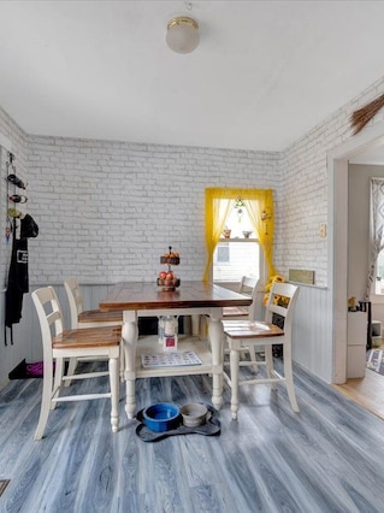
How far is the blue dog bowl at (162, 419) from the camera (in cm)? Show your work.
Edges: (142, 417), (182, 417)
True size ≈ 28.2 cm
Size in pixels = 182 - 142 = 40 px
Focal length ≈ 320 px
Distance = focal length * true size / size in pixels = 320 * 28.2 / 40 = 225.6 cm
